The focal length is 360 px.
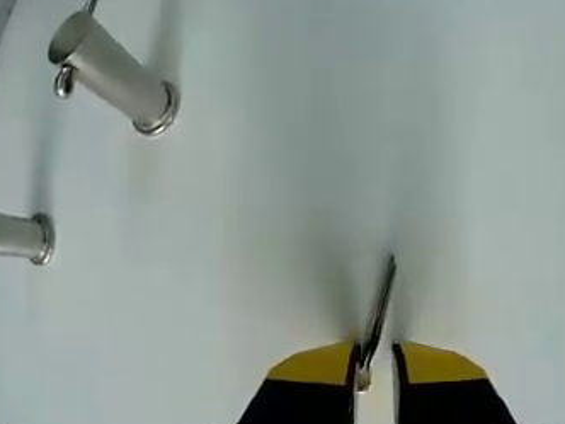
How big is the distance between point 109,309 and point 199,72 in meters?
0.121

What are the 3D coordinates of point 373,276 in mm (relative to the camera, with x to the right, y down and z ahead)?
(34, 25, 134)

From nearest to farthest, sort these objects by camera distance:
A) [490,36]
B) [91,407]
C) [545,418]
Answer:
[545,418], [490,36], [91,407]

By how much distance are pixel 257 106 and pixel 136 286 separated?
9.8 cm

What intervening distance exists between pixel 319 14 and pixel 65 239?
0.567 ft

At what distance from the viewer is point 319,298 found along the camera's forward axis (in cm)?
13.8

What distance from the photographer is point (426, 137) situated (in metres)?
0.136

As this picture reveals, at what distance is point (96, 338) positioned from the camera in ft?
0.521

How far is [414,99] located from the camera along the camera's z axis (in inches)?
5.46

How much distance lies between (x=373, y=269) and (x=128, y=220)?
4.43 inches

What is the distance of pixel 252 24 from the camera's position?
0.160 metres

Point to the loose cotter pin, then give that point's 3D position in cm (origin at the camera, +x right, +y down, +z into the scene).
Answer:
(378, 310), at (3.6, 3.8, 13.1)

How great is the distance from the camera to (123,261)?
0.521 ft

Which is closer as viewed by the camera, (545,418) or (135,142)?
(545,418)

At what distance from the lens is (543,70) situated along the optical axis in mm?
126

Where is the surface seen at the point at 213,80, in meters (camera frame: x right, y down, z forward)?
(-0.034, -0.060, 0.160)

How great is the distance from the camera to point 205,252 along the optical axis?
5.91 inches

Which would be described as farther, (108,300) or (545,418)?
(108,300)
